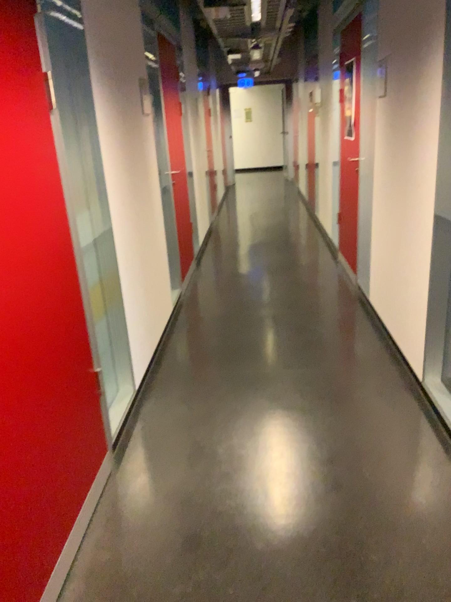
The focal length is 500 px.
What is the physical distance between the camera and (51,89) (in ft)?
5.64

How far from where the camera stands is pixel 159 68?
12.5ft

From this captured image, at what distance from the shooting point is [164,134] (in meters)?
3.94

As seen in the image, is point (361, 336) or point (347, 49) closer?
point (361, 336)

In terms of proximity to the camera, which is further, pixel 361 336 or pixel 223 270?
pixel 223 270

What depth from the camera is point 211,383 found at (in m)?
2.90

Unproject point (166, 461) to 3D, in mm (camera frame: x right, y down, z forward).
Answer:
(-259, 747, 2260)

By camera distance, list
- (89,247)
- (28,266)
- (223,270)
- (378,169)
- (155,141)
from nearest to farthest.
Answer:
(28,266), (89,247), (378,169), (155,141), (223,270)

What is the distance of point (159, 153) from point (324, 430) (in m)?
2.48

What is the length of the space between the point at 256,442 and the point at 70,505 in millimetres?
883

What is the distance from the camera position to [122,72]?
8.59ft

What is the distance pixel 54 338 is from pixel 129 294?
3.17 ft

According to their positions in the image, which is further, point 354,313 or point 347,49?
point 347,49

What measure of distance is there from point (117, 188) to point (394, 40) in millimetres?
1816

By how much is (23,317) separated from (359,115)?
2.77m

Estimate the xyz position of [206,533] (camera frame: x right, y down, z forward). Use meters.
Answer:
(-0.06, 0.87, 1.84)

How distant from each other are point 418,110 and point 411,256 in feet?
2.30

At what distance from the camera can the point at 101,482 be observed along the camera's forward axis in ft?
6.96

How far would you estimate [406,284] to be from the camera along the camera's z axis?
104 inches

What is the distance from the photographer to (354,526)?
183cm

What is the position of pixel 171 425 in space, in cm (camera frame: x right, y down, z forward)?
(-27, 66, 252)

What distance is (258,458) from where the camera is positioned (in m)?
2.22

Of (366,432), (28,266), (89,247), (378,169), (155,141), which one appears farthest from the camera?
(155,141)
